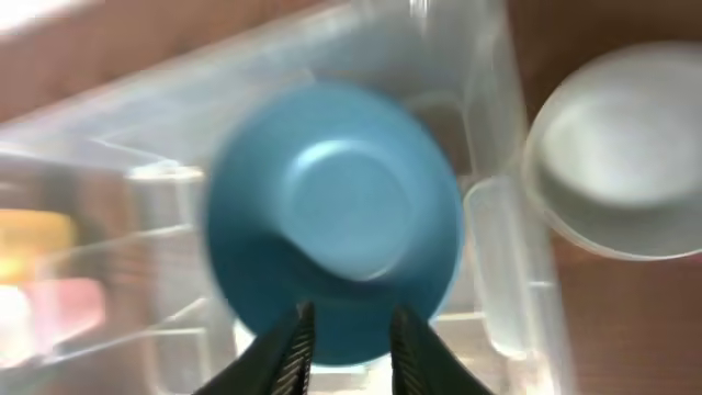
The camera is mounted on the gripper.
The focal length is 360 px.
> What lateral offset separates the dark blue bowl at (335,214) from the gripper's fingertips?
Left 1.1 cm
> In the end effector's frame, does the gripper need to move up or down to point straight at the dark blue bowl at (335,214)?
Down
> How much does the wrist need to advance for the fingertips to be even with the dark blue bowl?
16.5 cm
